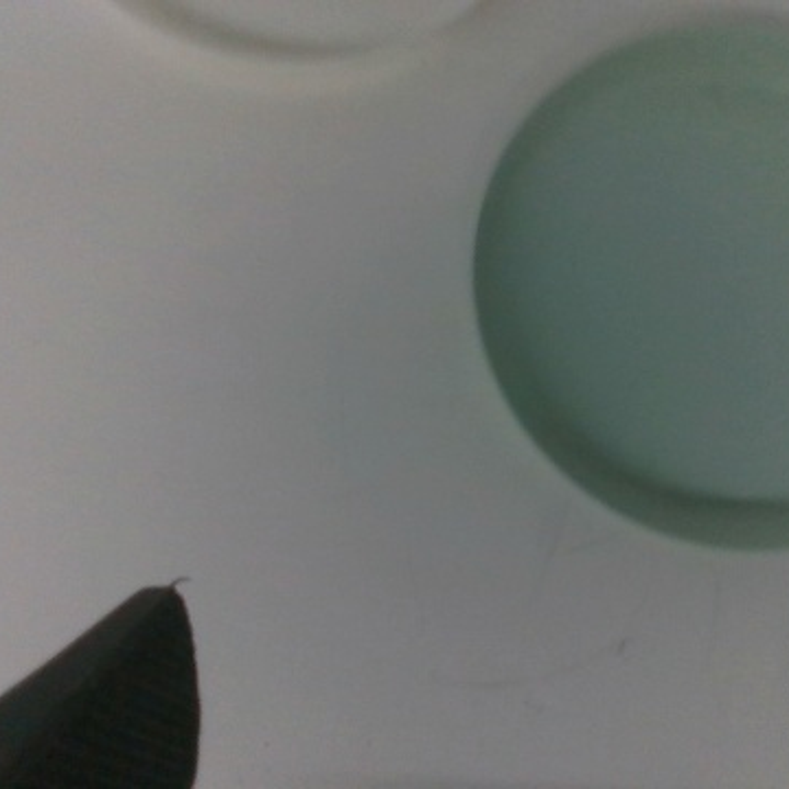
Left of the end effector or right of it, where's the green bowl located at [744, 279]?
For the green bowl located at [744, 279], it's right.
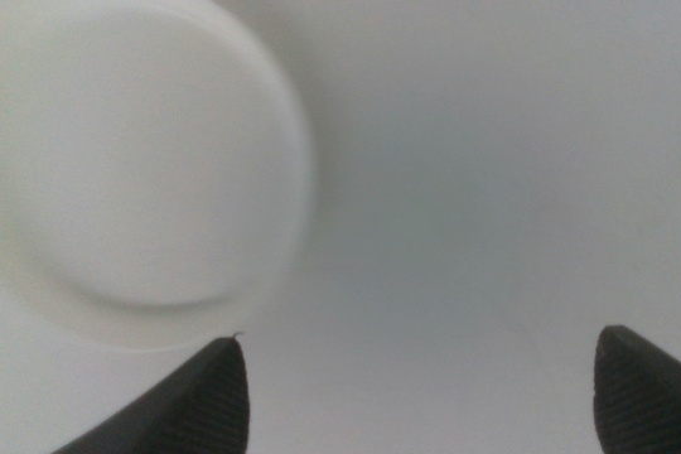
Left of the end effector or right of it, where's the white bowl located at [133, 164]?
For the white bowl located at [133, 164], it's left.
